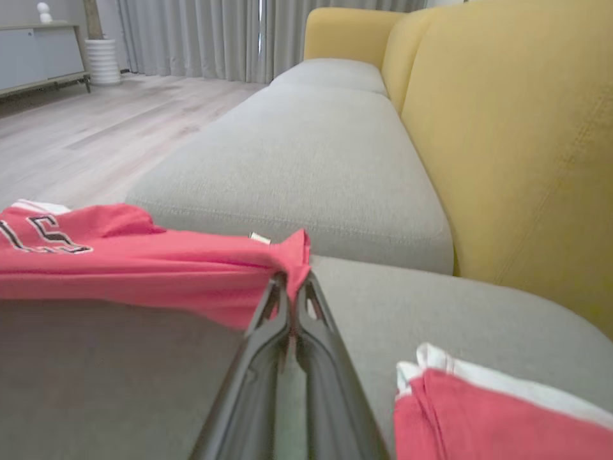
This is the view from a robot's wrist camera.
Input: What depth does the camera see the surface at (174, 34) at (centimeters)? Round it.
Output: about 322 cm
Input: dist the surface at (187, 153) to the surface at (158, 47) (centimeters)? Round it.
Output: about 348 cm
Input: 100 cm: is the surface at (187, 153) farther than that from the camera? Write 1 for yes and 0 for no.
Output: 0
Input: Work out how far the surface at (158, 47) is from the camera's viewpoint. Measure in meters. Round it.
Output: about 3.30 m
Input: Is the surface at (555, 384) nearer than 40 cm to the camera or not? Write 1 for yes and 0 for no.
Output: 1
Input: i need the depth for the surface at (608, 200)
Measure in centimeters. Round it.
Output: about 35 cm
